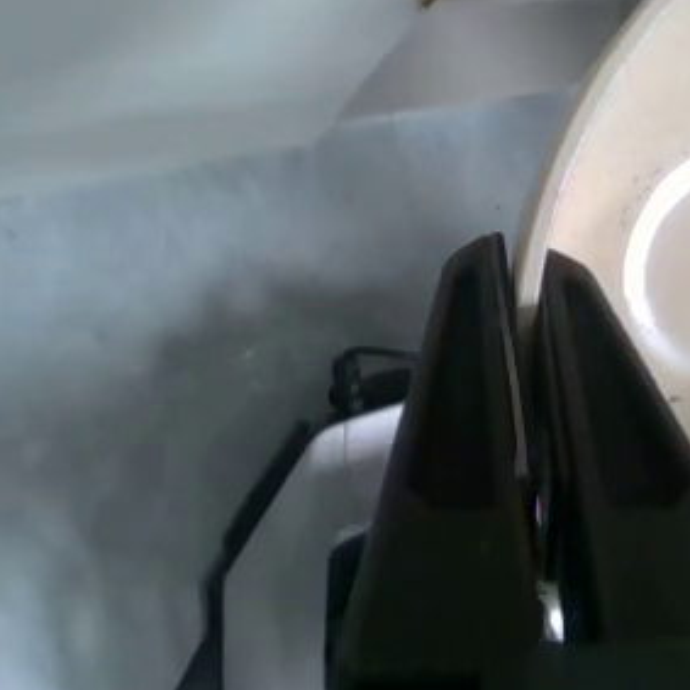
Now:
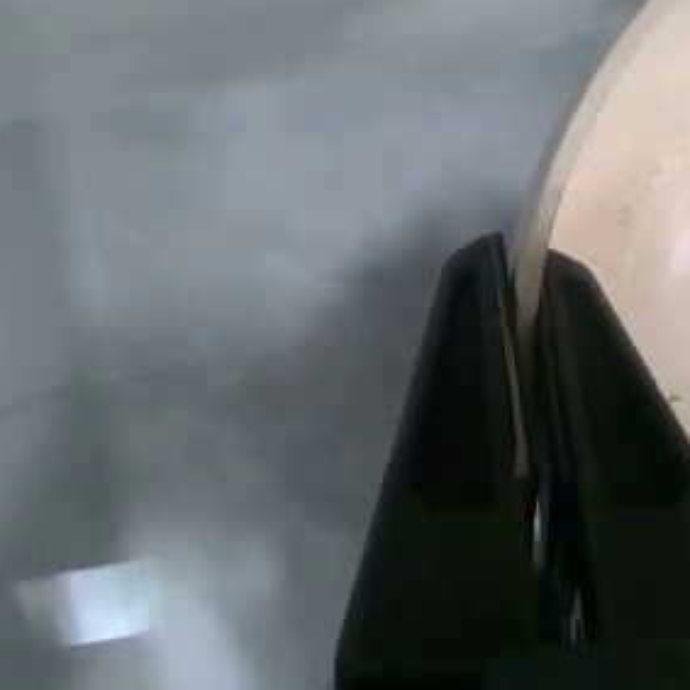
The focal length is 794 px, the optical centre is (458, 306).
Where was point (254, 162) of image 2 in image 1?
[49, 254]
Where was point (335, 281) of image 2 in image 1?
[131, 353]
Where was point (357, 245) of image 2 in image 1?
[149, 320]
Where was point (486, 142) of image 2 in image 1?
[256, 227]
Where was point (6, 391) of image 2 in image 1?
out of view
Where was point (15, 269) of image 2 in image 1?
out of view
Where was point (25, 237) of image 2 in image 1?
out of view
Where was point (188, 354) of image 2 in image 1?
out of view
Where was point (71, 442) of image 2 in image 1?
out of view
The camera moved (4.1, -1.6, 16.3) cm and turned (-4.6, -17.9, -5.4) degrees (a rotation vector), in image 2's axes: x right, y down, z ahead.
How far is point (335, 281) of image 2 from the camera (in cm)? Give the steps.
Same point in image 1: (131, 353)
Lens distortion: small
Without the rotation = (131, 353) rotated by (4.6, 17.9, 5.4) degrees = (396, 270)
Disparity in x = 396 − 335 = 61 px
Pixels from centre = 396 − 458 = -62 px
Depth = (focal length × move right − pixels from centre × move ahead) ÷ disparity = (794 × 4.1 − (-62) × 16.3) ÷ 61 = (3255.4 − (-1010.6)) ÷ 61 = 4266 ÷ 61 = 69.9 cm
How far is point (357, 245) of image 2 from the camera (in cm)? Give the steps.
Same point in image 1: (149, 320)
Lens distortion: small
Without the rotation = (149, 320) rotated by (4.6, 17.9, 5.4) degrees = (414, 241)
Disparity in x = 414 − 357 = 57 px
Pixels from centre = 414 − 458 = -44 px
Depth = (focal length × move right − pixels from centre × move ahead) ÷ disparity = (794 × 4.1 − (-44) × 16.3) ÷ 57 = (3255.4 − (-717.2)) ÷ 57 = 3972.6 ÷ 57 = 69.7 cm
